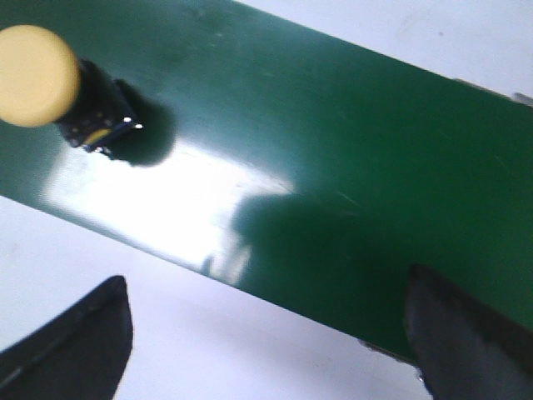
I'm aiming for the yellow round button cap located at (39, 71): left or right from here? Left.
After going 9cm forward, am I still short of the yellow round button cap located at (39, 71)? No.
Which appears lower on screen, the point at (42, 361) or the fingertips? The point at (42, 361).
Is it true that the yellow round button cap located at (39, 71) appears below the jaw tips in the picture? No.
